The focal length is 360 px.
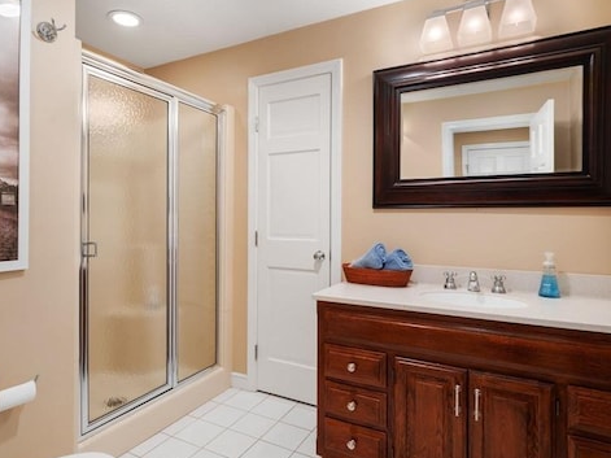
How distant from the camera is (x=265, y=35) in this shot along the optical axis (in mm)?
2485

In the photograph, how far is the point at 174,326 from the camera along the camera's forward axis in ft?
7.32

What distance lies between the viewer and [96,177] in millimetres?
1739

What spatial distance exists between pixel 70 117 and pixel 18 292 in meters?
0.74

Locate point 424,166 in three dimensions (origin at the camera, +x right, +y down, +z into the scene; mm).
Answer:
(664, -351, 2104)

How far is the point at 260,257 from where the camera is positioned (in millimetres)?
2547

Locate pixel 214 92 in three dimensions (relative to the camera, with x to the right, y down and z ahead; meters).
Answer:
(-0.69, -1.02, 2.68)

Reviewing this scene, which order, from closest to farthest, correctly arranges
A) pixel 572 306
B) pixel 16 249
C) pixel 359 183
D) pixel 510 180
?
pixel 16 249 → pixel 572 306 → pixel 510 180 → pixel 359 183

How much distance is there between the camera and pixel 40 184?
1.37 meters

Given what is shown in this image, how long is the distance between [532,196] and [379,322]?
100 cm

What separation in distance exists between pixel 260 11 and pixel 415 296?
1.88 m

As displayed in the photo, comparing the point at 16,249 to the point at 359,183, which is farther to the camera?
the point at 359,183

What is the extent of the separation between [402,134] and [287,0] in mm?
1025

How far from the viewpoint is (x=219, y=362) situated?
2.59m

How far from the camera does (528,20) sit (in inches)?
72.5

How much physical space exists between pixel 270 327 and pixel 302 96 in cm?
158

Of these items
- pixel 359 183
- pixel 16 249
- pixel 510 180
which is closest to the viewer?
pixel 16 249

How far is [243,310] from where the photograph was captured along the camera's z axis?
2.62 meters

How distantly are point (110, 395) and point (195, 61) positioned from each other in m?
2.36

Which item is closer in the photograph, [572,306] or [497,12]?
[572,306]

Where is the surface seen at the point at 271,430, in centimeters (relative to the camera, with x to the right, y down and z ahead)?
(-20, 116, 211)

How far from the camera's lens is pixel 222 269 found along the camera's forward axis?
2.60 metres
